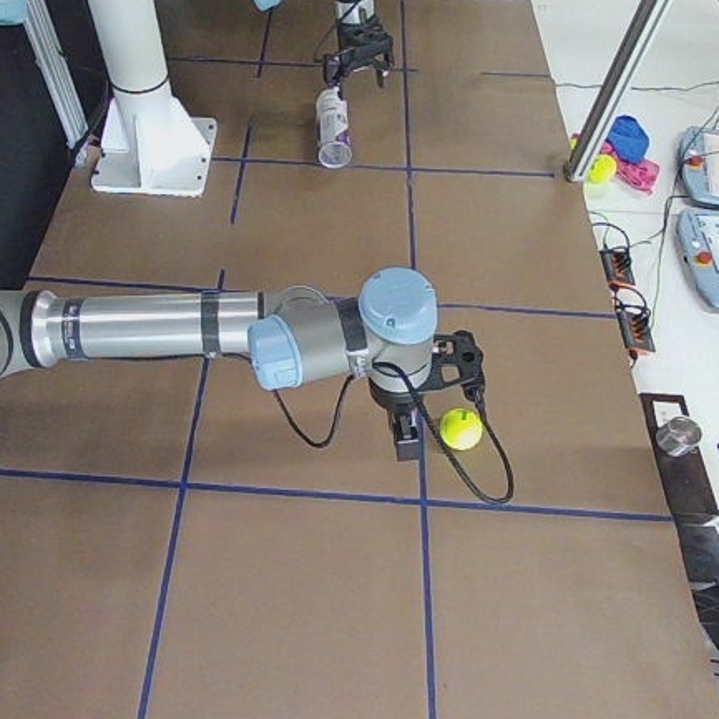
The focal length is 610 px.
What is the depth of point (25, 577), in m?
0.94
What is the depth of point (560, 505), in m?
1.00
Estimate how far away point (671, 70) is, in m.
1.87
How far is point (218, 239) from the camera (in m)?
1.34
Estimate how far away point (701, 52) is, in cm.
193.6
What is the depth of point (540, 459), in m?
1.05
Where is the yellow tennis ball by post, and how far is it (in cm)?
(603, 166), 155.2 cm
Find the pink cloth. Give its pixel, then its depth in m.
(643, 175), 1.571 m
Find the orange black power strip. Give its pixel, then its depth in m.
(635, 322), 1.286 m
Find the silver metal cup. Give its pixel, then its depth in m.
(676, 435), 1.080 m
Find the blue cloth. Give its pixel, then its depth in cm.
(628, 138), 165.8 cm
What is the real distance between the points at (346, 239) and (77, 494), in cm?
73.1
